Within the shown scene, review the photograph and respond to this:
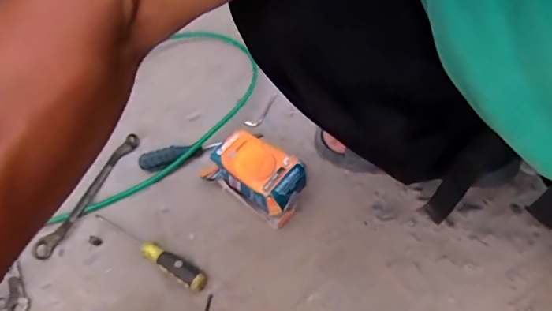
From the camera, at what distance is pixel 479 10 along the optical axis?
0.247 m

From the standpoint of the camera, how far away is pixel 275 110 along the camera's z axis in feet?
2.475

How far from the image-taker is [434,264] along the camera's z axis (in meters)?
0.607

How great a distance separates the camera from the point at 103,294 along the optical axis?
0.612 m

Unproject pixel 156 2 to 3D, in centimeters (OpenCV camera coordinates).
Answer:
(-6.6, -8.4, 25.0)

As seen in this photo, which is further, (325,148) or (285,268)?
(325,148)

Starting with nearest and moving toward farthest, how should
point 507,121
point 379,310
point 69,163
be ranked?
point 69,163 → point 507,121 → point 379,310

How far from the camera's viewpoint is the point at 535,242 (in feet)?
2.006

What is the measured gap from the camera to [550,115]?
0.887 feet

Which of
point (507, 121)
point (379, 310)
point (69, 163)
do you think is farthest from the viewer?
point (379, 310)

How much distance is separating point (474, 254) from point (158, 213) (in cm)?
44.7

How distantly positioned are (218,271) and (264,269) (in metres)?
0.062

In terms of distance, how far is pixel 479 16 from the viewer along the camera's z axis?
249 millimetres

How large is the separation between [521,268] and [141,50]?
552 mm

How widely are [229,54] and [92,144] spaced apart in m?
0.587

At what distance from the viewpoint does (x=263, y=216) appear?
0.642m

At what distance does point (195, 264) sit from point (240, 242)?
0.220 feet

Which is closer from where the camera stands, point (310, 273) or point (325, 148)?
point (310, 273)

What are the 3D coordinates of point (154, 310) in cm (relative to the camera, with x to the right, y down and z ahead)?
(-16.1, 20.5, 60.2)

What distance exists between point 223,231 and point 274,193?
0.324 ft

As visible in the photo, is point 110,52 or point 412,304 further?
point 412,304

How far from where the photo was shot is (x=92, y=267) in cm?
63.1

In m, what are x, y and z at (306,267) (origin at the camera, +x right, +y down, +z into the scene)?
(0.041, 0.150, 0.612)
